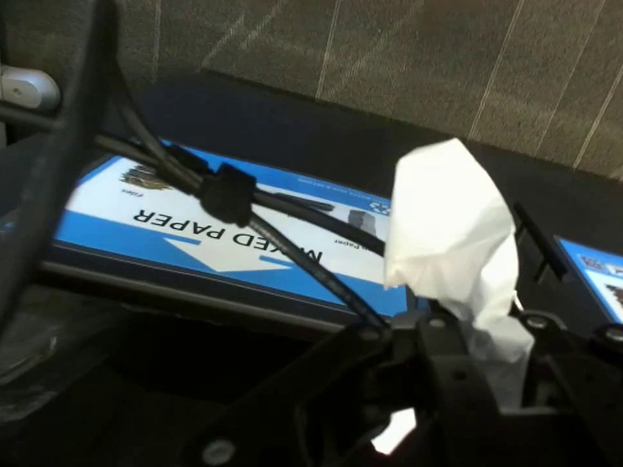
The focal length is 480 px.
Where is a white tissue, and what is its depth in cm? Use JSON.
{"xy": [451, 257], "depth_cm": 13.4}
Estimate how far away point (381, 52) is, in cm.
85.6
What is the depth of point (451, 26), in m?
0.83
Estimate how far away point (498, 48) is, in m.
0.85
